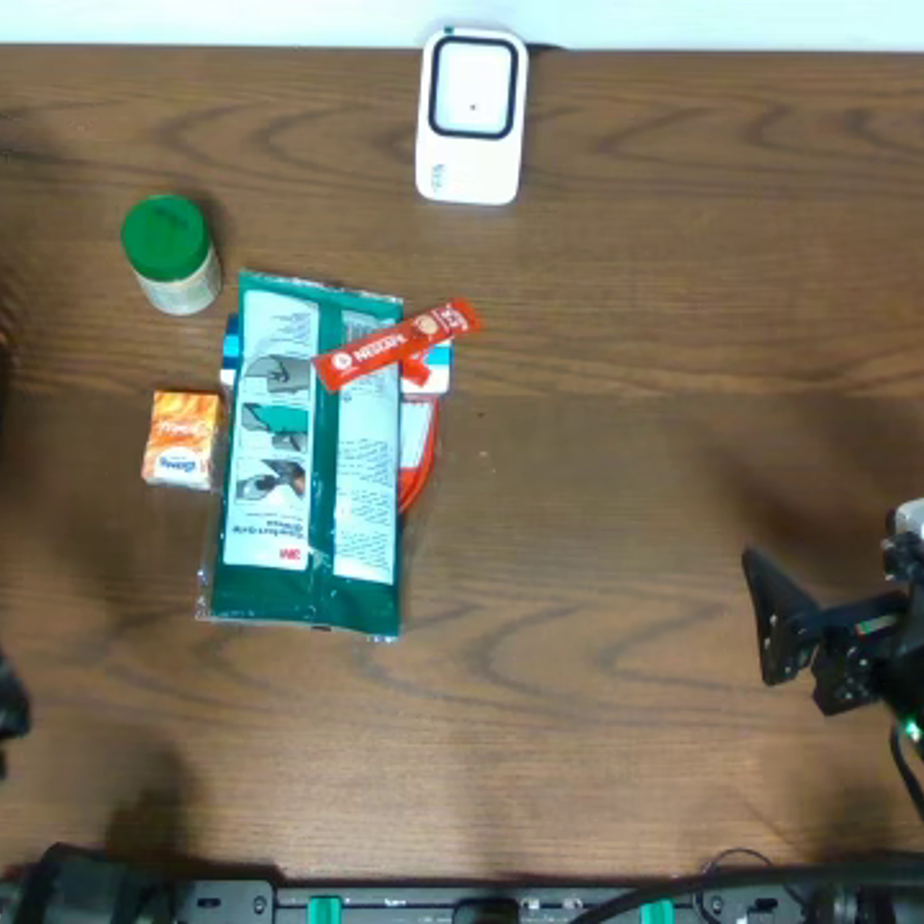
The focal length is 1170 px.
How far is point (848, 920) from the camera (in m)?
0.703
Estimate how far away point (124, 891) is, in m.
0.690
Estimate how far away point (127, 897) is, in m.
0.688
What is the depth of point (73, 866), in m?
0.700
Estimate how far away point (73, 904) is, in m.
0.683
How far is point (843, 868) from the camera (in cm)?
73.9
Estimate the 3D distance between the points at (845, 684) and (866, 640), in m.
0.037
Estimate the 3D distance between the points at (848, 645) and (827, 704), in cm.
5.1
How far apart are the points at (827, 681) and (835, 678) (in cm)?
0.9
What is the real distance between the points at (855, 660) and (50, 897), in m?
0.478
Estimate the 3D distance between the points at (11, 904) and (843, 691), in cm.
50.1
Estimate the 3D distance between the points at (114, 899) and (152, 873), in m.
0.028
